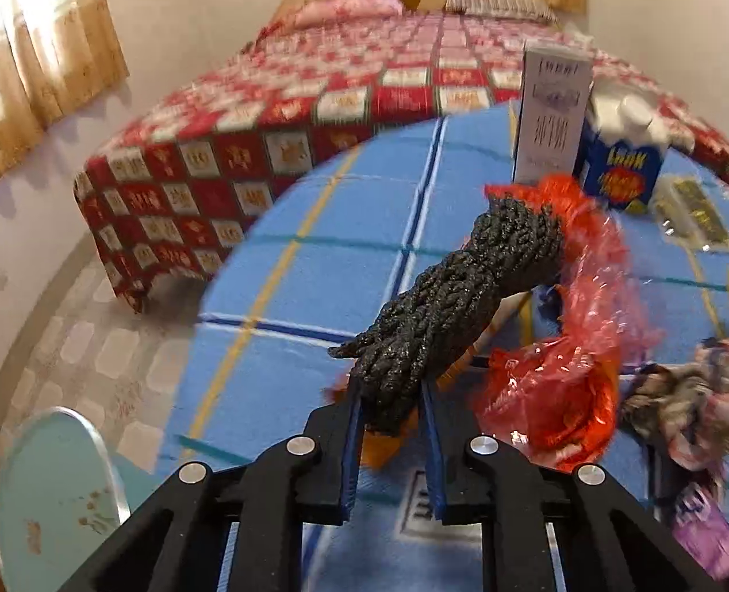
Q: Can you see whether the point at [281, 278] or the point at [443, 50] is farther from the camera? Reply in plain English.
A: the point at [443, 50]
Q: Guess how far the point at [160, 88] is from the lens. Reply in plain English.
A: The camera is 1.721 metres from the point at [160, 88].
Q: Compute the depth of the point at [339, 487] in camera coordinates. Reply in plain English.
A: Roughly 0.068 metres from the viewpoint.
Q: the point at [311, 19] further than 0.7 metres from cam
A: yes
